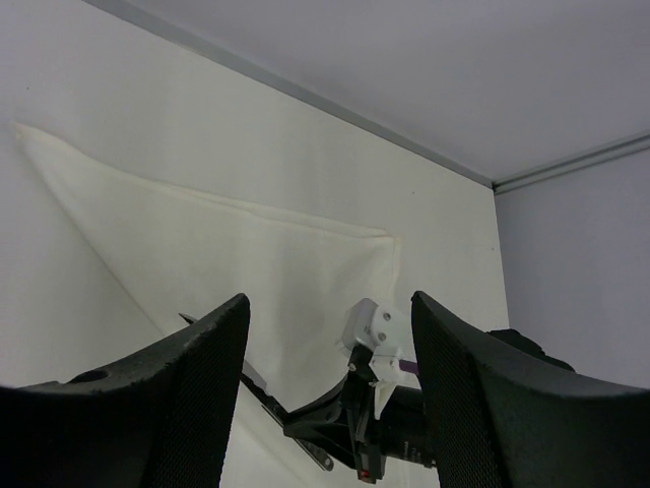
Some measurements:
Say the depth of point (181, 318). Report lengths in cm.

About 39.0 centimetres from the camera.

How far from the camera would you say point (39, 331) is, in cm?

Close to 31.5 centimetres.

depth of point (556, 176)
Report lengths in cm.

The camera is 85.2 centimetres from point (556, 176).

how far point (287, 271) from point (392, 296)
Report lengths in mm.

187 millimetres or so.

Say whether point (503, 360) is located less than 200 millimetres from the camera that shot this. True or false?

True.

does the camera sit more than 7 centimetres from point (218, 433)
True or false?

True.

